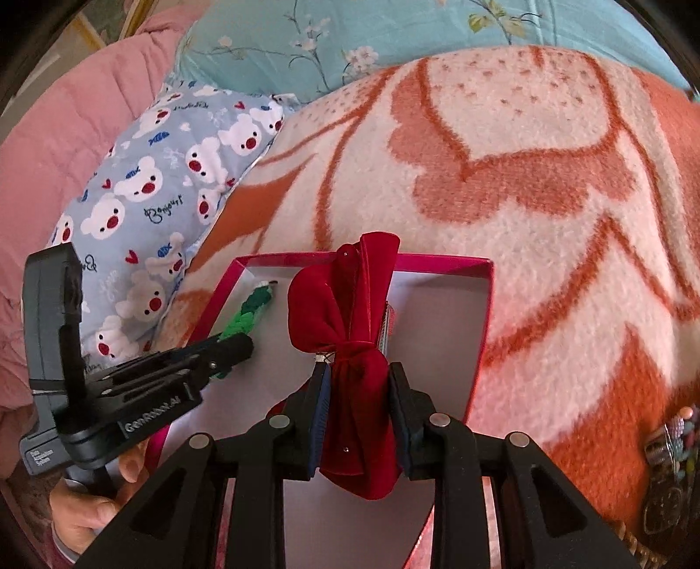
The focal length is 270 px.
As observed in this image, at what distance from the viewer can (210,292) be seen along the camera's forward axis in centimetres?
27.3

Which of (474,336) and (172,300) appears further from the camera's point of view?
(172,300)

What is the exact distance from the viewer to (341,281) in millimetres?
143

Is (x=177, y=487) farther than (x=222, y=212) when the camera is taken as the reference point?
No

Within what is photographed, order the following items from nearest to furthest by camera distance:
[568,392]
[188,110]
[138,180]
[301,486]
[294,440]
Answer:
[294,440]
[568,392]
[301,486]
[138,180]
[188,110]

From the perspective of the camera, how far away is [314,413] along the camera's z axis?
83mm

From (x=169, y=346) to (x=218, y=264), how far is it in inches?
4.63

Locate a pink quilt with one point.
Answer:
[57, 139]

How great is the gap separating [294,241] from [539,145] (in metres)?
0.24

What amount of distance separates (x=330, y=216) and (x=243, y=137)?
253mm

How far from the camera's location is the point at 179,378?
4.29 inches

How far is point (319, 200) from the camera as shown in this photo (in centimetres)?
25.3

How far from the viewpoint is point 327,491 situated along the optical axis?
0.383 ft

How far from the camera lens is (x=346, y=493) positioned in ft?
0.37

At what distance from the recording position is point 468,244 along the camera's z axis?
0.16 metres

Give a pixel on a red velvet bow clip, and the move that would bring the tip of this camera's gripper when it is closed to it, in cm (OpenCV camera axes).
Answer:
(346, 306), offset (-0.6, -3.3, 0.5)

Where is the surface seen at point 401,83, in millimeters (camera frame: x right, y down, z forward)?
(53, -249, 233)

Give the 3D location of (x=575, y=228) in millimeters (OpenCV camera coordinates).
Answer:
(138, -45, 124)

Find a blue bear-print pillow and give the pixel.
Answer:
(144, 183)

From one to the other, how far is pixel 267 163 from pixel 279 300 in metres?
0.27
